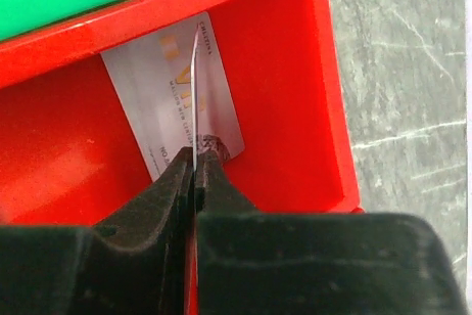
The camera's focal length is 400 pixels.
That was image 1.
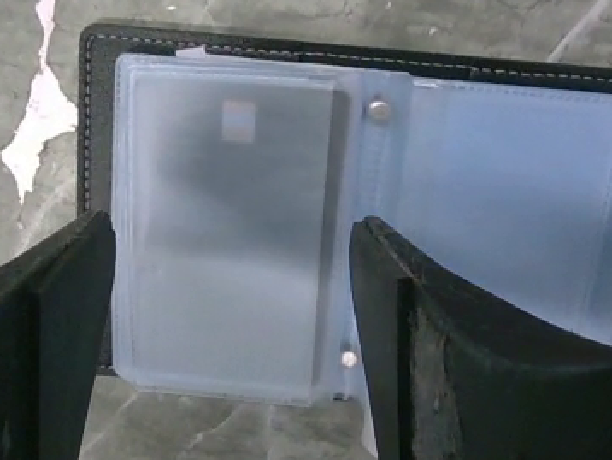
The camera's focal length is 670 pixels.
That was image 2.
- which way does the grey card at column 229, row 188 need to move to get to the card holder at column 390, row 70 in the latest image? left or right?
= right
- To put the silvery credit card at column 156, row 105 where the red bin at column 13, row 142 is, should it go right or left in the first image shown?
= left
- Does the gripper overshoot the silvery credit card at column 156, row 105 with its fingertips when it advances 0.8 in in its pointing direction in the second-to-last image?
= no
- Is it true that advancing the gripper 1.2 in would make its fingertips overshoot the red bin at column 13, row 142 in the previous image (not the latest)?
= yes
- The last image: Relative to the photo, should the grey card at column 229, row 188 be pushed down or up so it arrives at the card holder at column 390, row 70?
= up
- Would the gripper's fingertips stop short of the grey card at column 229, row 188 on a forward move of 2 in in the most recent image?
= no
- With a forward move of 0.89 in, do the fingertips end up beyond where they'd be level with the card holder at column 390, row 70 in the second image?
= no
